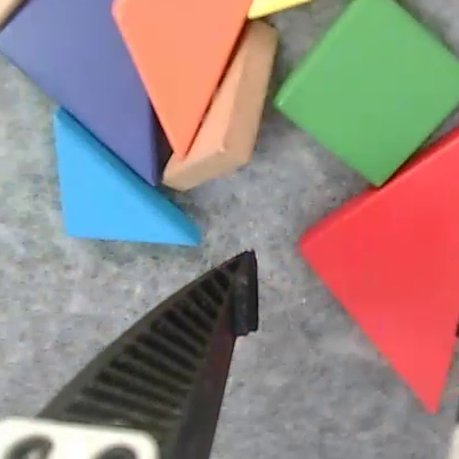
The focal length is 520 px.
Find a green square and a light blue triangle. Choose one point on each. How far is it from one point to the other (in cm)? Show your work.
Green square: at (376, 81), depth ≈ 12.4 cm
Light blue triangle: at (104, 198), depth ≈ 13.2 cm
Gap across the image ≈ 7.3 cm
Depth gap = 13.2 − 12.4 = 0.8 cm
Straight-line distance = √(gap across the image² + depth gap²) = √(7.3² + 0.8²) = 7.3 cm
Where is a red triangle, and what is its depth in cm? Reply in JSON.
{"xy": [417, 234], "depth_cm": 14.2}
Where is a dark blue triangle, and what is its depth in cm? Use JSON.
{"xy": [75, 50], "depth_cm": 12.0}
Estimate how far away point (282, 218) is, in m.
0.145
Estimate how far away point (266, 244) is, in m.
0.148
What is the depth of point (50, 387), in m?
0.164
